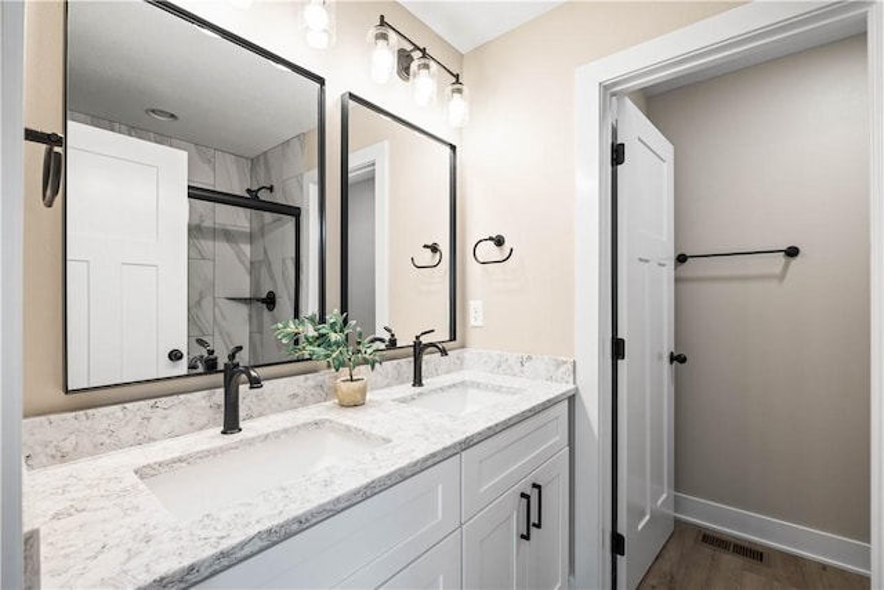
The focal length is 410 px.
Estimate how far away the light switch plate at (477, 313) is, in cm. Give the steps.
Edges: (476, 299), (476, 327)
Physical size ≈ 13.1 cm
Apparent size = 327 - 299 = 28 px
Depth = focal length · physical size / apparent size = 410 · 13.1 / 28 = 191.8 cm
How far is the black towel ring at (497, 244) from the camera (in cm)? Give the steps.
Edges: (471, 250), (513, 250)
Physical size ≈ 18.9 cm
Apparent size = 513 - 471 = 42 px
Depth = focal length · physical size / apparent size = 410 · 18.9 / 42 = 184.5 cm
